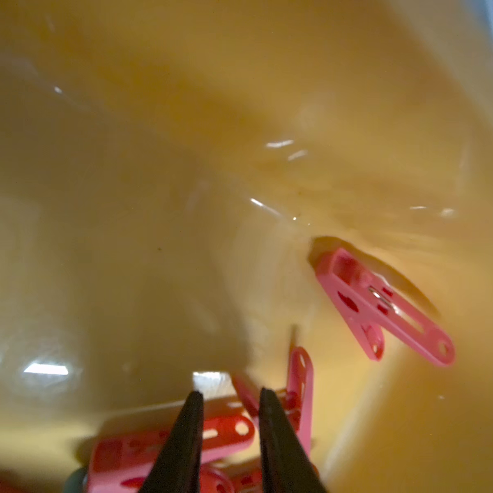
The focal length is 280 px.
Measured sideways from the fingers, the position of the red clothespin at (370, 305) is 46 mm to the right.
The forward distance from the fingertips along the gripper's axis to the red clothespin at (370, 305) is 14 mm.
To bring the jaws onto the red clothespin at (370, 305) vertically in the wrist view, the gripper should travel 29 mm up.
